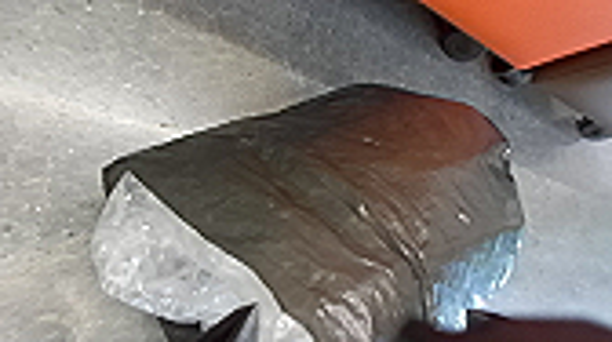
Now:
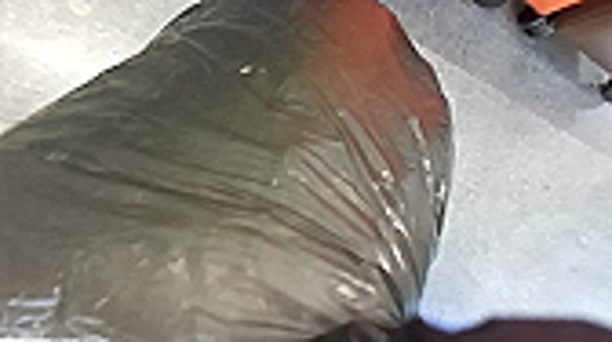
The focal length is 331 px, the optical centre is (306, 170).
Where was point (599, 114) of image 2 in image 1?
[575, 151]
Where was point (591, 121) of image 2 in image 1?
[572, 161]
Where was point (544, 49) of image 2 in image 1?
[520, 94]
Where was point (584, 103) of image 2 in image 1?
[562, 143]
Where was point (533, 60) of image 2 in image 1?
[511, 107]
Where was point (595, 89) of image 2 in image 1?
[572, 126]
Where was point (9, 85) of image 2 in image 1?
out of view
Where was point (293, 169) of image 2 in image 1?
out of view
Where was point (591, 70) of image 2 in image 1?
[566, 108]
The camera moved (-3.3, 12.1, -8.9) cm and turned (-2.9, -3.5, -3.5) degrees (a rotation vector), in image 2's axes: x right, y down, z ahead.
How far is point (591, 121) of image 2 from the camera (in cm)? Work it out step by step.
Match in image 1: (572, 161)
Lens distortion: small
With the camera's turn undone = (572, 161) rotated by (2.9, 3.5, 3.5) degrees = (608, 161)
Disparity in y = 161 - 121 = 40 px
Pixels from centre = 161 - 170 = -9 px
Depth = (focal length × move down - pixels from centre × move ahead) / disparity = (331 × 12.1 - (-9) × (-8.9)) / 40 = (4005.1 - 80.1) / 40 = 3925 / 40 = 98.1 cm
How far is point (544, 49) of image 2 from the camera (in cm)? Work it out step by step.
Match in image 1: (520, 94)
Lens distortion: small
With the camera's turn undone = (520, 94) rotated by (2.9, 3.5, 3.5) degrees = (558, 87)
Disparity in y = 87 - 49 = 38 px
Pixels from centre = 87 - 170 = -83 px
Depth = (focal length × move down - pixels from centre × move ahead) / disparity = (331 × 12.1 - (-83) × (-8.9)) / 38 = (4005.1 - 738.7) / 38 = 3266.4 / 38 = 86.0 cm
